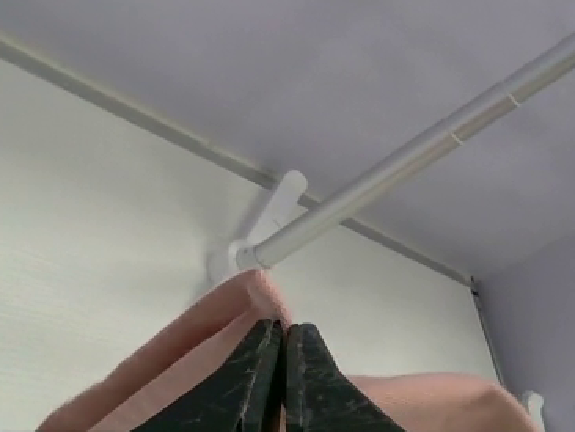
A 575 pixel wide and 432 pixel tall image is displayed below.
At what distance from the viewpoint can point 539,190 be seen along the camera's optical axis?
0.85m

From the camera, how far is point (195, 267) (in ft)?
1.86

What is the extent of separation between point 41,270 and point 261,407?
402mm

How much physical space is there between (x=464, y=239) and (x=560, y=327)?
196 millimetres

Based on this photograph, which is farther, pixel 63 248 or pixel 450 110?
pixel 450 110

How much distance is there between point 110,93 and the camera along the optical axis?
619 millimetres

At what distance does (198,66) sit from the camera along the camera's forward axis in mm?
621

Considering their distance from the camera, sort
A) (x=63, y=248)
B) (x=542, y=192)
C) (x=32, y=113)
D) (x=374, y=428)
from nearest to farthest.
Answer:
(x=374, y=428)
(x=63, y=248)
(x=32, y=113)
(x=542, y=192)

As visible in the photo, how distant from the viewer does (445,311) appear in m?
0.86

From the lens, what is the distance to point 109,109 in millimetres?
607

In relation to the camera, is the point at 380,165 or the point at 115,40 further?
the point at 115,40

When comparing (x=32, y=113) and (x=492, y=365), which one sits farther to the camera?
(x=492, y=365)

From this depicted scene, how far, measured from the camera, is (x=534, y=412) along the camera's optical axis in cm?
84.9

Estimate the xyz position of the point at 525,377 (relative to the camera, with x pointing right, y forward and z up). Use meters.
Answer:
(0.365, 0.911, -0.248)

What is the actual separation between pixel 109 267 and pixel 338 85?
12.34 inches

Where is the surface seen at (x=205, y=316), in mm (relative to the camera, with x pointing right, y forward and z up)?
(-23, 170, -28)

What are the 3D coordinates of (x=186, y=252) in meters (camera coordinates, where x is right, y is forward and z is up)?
(-0.093, 0.568, -0.034)

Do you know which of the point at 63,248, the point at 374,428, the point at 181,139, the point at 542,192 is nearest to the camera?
the point at 374,428

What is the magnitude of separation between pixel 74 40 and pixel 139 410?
49.5cm

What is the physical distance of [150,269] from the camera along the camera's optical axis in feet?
1.73

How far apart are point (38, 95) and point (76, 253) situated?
156 millimetres

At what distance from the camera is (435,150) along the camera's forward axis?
18.31 inches

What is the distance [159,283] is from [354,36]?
0.30 metres
